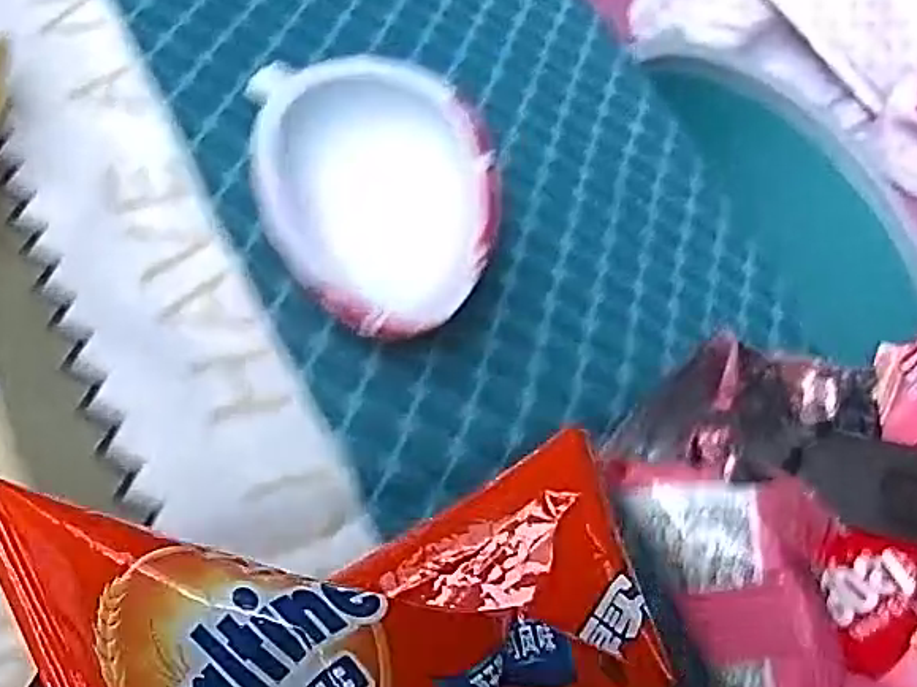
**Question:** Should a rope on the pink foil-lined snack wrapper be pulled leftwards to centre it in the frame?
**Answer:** Yes.

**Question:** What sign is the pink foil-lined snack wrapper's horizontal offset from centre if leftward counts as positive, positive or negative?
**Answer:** Negative.

